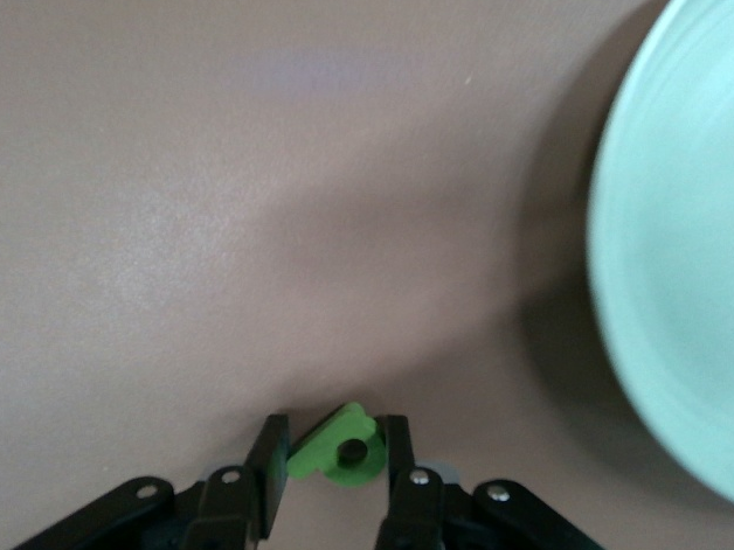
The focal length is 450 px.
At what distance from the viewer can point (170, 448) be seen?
0.528ft

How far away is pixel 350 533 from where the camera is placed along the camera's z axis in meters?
0.166

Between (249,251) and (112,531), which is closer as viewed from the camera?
(112,531)

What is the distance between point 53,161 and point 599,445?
0.695 feet

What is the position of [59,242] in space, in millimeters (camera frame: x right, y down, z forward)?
(-104, -11, 152)

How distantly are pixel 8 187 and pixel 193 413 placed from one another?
9.8cm

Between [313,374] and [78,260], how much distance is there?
0.088 metres

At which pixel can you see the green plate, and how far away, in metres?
(681, 265), 0.148 metres

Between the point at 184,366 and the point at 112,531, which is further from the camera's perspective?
the point at 184,366

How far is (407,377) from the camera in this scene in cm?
15.8

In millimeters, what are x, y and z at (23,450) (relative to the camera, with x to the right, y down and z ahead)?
(-123, 63, 161)

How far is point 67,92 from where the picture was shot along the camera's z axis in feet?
0.478

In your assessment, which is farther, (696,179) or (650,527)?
(650,527)

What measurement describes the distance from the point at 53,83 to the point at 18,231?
50 mm

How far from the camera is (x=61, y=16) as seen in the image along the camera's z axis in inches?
5.62

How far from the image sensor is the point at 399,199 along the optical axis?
15.0 cm

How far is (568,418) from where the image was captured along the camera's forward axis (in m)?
0.159

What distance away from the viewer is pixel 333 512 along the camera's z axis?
0.165 m
